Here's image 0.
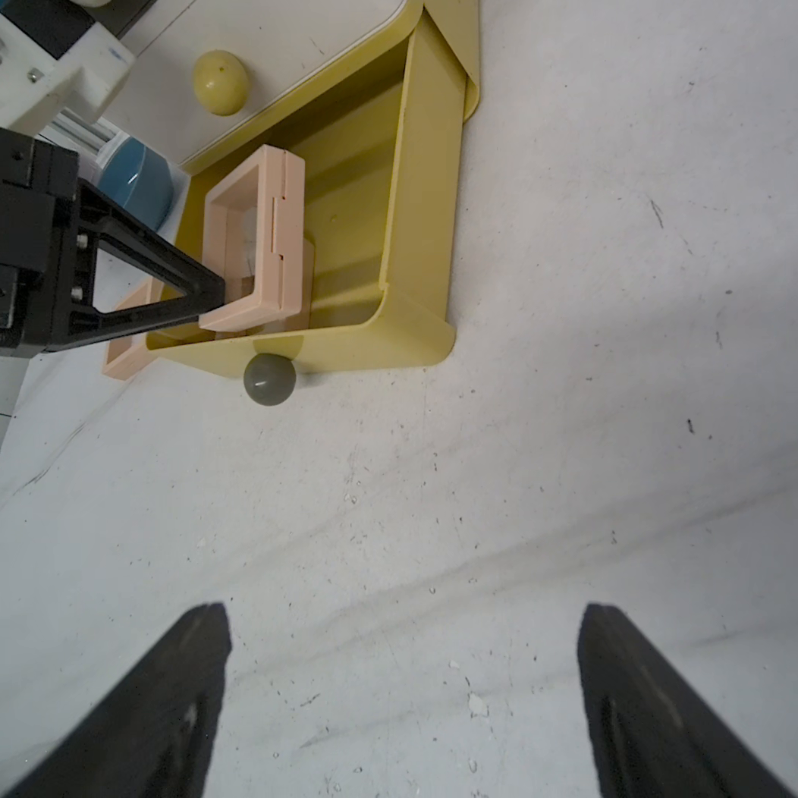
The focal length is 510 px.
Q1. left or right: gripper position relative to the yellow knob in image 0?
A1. right

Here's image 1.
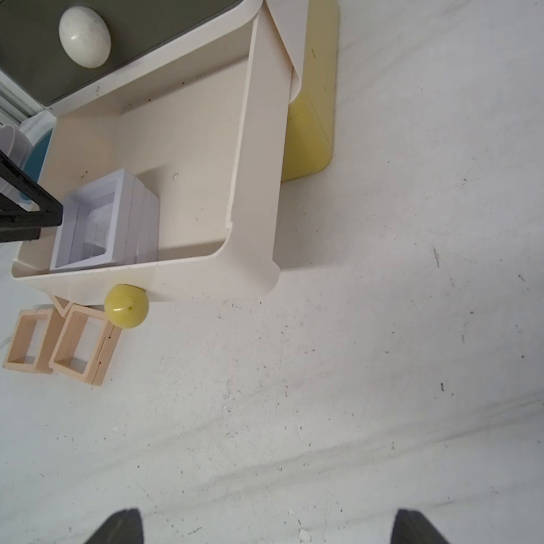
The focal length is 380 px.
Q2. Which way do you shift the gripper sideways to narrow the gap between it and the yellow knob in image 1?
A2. left

